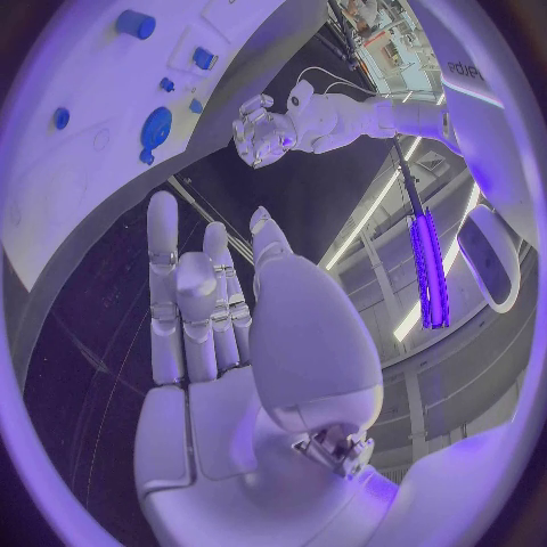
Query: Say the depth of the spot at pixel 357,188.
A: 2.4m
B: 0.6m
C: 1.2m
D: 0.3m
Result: C
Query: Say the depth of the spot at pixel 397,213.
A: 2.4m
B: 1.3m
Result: A
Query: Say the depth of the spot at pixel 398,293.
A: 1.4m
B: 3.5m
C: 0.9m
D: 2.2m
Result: D
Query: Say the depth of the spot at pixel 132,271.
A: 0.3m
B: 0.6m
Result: B
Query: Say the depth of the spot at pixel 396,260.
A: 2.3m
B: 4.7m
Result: A
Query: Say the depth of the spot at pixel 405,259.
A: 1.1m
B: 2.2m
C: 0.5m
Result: B
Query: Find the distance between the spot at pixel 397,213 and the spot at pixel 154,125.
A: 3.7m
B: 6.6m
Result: A
